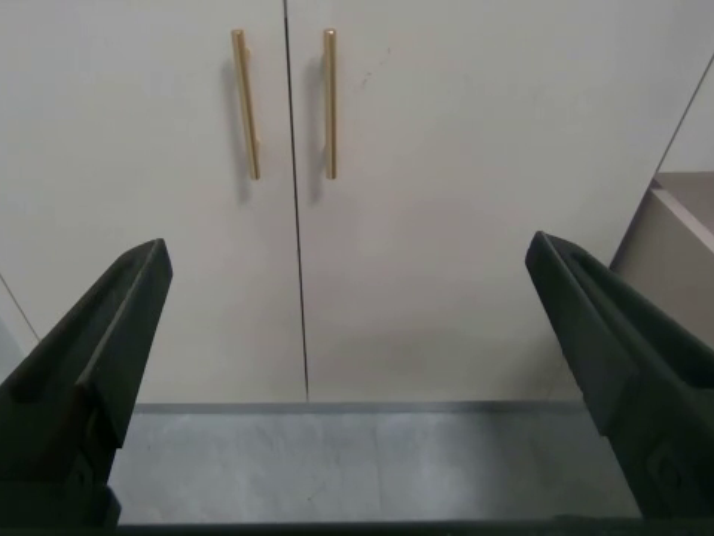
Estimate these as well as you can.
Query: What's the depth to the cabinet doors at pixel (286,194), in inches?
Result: about 21.1 inches
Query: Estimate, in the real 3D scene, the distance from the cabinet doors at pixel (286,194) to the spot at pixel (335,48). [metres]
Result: about 0.168 metres
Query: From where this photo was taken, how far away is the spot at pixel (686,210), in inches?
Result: about 22.9 inches
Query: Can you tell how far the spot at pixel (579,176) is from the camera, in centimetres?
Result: about 56.2 centimetres
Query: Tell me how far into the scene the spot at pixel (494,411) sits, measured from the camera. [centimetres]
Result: about 92.0 centimetres
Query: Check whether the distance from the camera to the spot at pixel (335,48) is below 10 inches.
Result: nope
